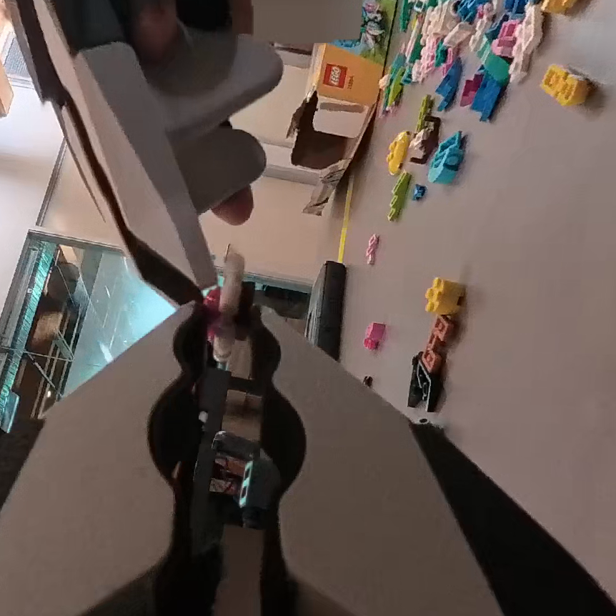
Q1. Say the depth of the surface at x=582, y=540.
A1. around 15.2cm

Q2. Estimate the distance from the camera to the surface at x=71, y=254.
A2. around 433.1cm

Q3. Please report the distance between the lens and the surface at x=504, y=83.
A3. around 28.1cm

Q4. the depth at the surface at x=369, y=416?
A4. around 9.8cm

Q5. Please report the distance between the lens and the surface at x=236, y=283.
A5. around 14.2cm

Q6. Give the depth of the surface at x=266, y=187 relative to the camera.
A6. around 487.1cm

Q7. How far back from the lens is the surface at x=349, y=303?
A7. around 51.0cm

Q8. Determine the distance from the surface at x=236, y=283 to the surface at x=349, y=303.
A8. around 37.2cm

